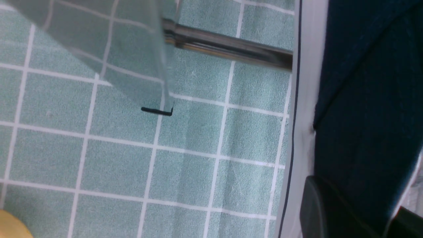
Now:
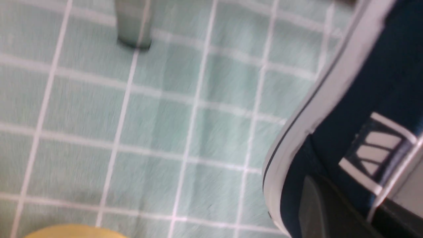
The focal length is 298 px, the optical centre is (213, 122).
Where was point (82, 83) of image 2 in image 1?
[113, 145]
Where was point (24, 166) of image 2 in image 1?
[69, 220]
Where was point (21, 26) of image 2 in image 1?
[57, 97]
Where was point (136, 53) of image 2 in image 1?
[160, 116]
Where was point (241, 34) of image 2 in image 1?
[261, 87]
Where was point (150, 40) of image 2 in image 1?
[172, 101]
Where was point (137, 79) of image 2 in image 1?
[162, 140]
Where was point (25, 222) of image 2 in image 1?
out of view
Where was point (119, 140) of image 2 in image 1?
[148, 195]
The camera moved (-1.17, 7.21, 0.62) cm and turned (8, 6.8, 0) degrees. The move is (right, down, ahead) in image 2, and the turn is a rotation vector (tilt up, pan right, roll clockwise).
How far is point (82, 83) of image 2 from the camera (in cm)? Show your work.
Same point in image 1: (113, 145)
Lens distortion: small
Corrected for the turn = (113, 145) rotated by (-8, -6.8, 0) degrees = (69, 190)
Parallax in y = 190 − 83 = 107 px
Pixels from centre = 190 − 122 = 68 px
Depth = (focal length × move down − pixels from centre × move ahead) / parallax = (298 × 7.21 − 68 × 0.62) / 107 = (2148.58 − 42.16) / 107 = 2106.42 / 107 = 19.7 cm
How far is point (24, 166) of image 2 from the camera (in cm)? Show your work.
Same point in image 1: (69, 220)
Lens distortion: small
Corrected for the turn = (69, 220) rotated by (-8, -6.8, 0) degrees = (12, 278)
Parallax in y = 278 − 166 = 112 px
Pixels from centre = 278 − 122 = 156 px
Depth = (focal length × move down − pixels from centre × move ahead) / parallax = (298 × 7.21 − 156 × 0.62) / 112 = (2148.58 − 96.72) / 112 = 2051.86 / 112 = 18.3 cm
